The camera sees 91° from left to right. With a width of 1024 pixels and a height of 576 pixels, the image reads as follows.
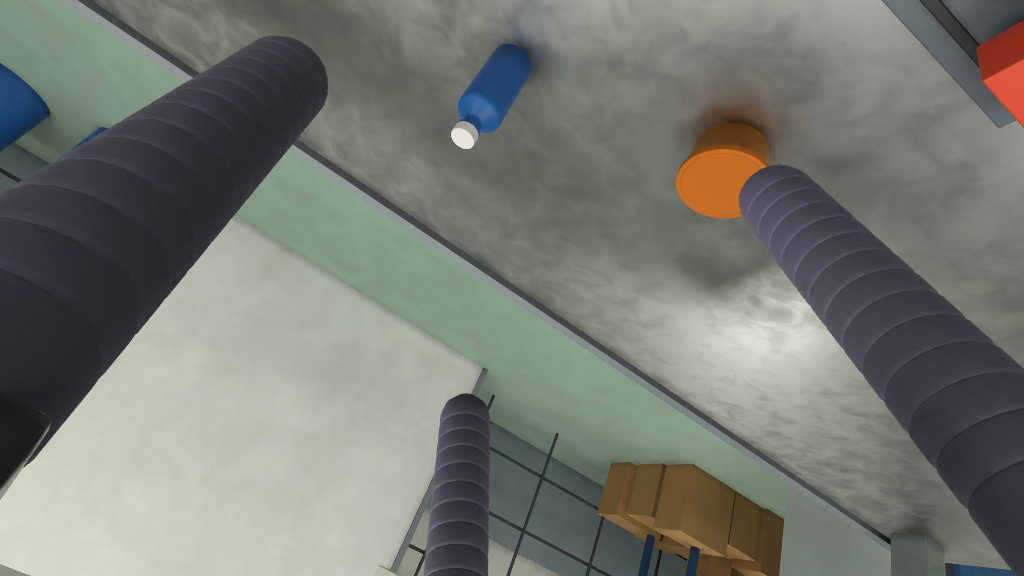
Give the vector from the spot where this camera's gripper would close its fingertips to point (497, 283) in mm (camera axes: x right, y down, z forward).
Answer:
(-30, 3, 895)

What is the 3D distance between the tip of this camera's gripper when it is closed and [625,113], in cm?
54.5

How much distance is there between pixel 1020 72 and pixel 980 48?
0.045 metres

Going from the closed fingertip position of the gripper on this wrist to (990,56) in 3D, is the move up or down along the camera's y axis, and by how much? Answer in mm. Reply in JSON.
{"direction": "up", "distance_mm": 160}

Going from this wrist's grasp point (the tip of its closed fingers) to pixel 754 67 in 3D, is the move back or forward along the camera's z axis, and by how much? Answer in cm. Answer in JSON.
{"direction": "forward", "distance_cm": 38.5}

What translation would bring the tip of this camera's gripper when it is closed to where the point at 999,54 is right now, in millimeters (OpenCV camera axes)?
(355, -159, 229)

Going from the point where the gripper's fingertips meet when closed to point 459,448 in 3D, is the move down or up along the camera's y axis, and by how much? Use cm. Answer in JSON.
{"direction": "down", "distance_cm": 6.1}

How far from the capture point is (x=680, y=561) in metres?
5.508

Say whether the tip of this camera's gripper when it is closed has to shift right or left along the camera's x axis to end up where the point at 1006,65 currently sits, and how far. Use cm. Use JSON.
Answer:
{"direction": "right", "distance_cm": 35.0}

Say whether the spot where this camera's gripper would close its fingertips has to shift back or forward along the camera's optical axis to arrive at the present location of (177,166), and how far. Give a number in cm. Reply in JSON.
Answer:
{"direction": "back", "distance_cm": 8.2}

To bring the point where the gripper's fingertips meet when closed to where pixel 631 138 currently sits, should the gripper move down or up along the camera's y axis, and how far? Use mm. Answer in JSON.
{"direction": "up", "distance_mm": 181}

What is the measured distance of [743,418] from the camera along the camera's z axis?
1132 mm

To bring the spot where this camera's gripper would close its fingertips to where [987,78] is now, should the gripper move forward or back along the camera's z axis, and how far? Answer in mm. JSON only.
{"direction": "forward", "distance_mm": 226}

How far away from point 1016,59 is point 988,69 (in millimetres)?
16

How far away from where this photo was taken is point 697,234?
0.742m

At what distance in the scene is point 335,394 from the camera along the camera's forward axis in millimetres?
3375

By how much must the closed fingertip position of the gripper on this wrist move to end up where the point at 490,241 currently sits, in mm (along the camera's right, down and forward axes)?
(-41, -76, 812)

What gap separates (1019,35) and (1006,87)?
1.47 inches

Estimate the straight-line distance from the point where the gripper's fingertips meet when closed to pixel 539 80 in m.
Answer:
0.554

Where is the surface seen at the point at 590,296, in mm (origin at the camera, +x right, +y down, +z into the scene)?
(151, 16, 974)
